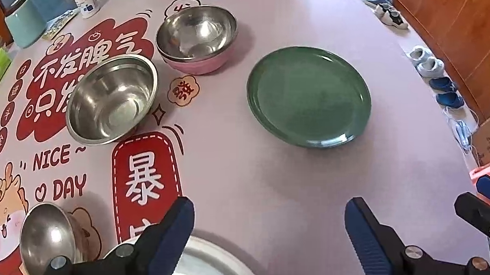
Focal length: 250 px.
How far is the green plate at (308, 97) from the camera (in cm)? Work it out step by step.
Physical size ≈ 17.6 cm
Opposite edges: (246, 94), (371, 100)
Apparent size = √((371 − 246)² + (100 − 94)²) = 125 px
Depth = focal length × physical size / apparent size = 250 × 17.6 / 125 = 35.2 cm
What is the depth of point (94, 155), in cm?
29.6
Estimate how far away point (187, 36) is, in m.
0.346
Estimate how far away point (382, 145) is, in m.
0.323
